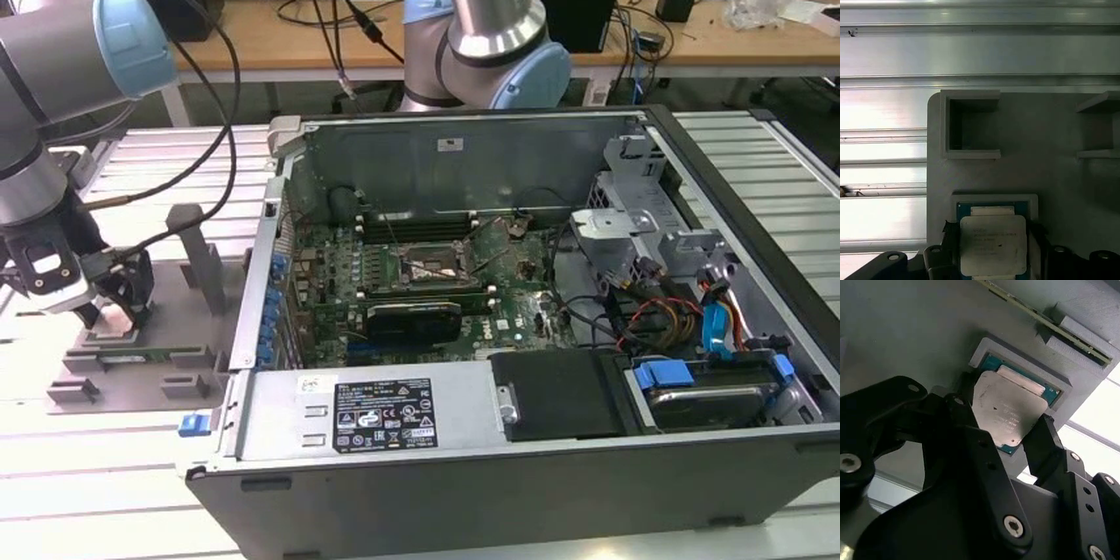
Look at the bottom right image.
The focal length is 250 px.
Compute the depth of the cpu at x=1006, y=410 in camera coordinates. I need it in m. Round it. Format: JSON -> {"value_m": 0.15}
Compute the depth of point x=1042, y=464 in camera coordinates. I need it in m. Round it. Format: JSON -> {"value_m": 0.13}
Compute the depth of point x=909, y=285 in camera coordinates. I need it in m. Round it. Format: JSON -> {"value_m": 0.13}
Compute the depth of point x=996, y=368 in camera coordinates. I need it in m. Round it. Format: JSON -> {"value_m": 0.13}
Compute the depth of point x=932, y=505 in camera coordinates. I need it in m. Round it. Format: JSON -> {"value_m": 0.07}
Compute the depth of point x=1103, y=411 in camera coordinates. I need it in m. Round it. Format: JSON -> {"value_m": 0.16}
